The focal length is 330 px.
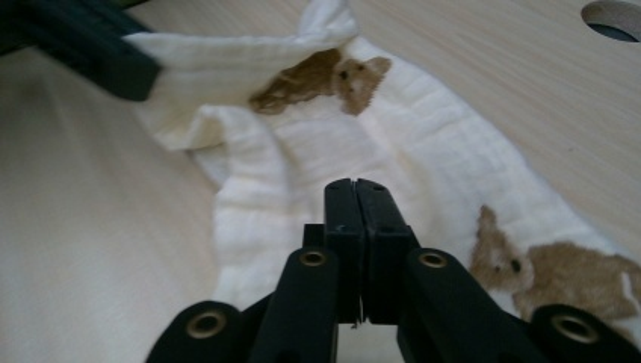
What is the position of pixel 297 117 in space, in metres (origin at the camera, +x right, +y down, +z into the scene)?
(-0.012, -0.033, 0.170)

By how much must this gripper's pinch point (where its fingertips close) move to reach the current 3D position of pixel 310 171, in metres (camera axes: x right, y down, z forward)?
(-0.013, -0.011, 0.039)

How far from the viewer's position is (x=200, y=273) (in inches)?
5.65

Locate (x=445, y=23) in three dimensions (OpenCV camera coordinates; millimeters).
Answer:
(87, -110, 228)

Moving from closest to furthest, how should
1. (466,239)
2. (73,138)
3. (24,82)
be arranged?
1. (466,239)
2. (73,138)
3. (24,82)

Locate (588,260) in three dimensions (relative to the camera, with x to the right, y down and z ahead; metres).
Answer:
(0.105, 0.031, 0.128)

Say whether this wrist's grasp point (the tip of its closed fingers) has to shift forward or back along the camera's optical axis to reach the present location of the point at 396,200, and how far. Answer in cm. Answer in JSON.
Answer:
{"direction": "forward", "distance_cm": 2.7}

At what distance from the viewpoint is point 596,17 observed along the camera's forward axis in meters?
0.236

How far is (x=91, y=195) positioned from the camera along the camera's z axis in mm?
168

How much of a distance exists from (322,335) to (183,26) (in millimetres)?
258

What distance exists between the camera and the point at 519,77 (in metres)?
0.197

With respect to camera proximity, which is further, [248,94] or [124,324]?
[248,94]

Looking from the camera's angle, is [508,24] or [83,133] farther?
[508,24]

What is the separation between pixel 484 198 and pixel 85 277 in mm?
175

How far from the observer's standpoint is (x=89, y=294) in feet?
0.463

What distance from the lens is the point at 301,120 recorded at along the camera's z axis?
16.7 centimetres

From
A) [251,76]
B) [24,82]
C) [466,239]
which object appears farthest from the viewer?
[24,82]

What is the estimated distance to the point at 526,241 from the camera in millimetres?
135

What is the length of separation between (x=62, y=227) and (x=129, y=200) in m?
0.032

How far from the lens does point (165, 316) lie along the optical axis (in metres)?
0.134

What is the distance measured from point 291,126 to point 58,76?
7.10 inches

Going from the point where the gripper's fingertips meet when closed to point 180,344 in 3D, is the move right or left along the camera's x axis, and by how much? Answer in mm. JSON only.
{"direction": "left", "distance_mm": 31}

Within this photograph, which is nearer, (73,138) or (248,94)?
(248,94)

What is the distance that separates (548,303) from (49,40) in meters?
0.201

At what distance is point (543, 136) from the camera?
0.173m

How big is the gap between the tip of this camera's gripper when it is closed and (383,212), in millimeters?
33

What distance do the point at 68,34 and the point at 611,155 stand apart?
0.248 m
